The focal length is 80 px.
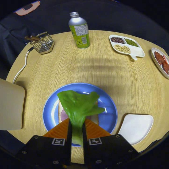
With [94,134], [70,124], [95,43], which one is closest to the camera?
[94,134]

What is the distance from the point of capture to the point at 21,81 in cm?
29.0

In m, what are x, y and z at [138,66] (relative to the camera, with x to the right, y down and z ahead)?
(0.212, -0.082, 0.240)

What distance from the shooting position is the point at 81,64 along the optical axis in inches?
10.86

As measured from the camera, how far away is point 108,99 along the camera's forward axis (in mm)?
191

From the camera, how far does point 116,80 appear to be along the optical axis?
0.772ft

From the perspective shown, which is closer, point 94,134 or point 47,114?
point 94,134

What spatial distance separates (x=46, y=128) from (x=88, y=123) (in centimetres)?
15.1

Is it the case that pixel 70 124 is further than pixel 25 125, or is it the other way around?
pixel 25 125

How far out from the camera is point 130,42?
0.280 m

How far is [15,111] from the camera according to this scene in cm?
18.1

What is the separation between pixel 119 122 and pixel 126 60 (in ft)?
0.825

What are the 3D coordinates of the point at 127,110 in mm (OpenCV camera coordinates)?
(133, 86, 198)

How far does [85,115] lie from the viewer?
12.2 centimetres

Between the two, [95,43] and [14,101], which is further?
[95,43]

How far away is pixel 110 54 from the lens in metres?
0.275

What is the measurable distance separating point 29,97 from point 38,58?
239mm

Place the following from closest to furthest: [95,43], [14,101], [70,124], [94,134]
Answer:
[94,134] → [70,124] → [14,101] → [95,43]

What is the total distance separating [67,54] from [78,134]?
1.066 feet

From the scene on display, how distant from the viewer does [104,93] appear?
0.194m

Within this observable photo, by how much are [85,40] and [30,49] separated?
1.335ft

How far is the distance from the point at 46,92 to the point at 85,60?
0.200m

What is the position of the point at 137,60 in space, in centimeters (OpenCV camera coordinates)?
(22.2, -11.5, 24.9)
